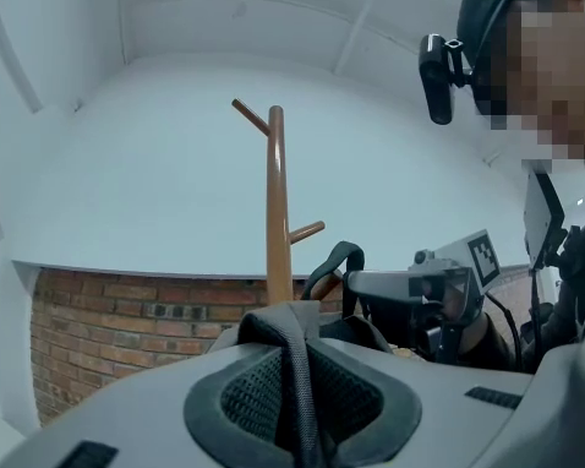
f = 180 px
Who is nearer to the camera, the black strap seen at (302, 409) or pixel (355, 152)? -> The black strap seen at (302, 409).
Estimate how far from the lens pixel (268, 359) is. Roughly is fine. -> 79 mm.
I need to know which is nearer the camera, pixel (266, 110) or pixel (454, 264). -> Pixel (454, 264).
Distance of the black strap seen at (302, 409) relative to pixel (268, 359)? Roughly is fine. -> 41 mm.
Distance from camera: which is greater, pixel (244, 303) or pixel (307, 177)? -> Pixel (307, 177).
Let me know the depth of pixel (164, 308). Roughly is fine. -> 534 mm.
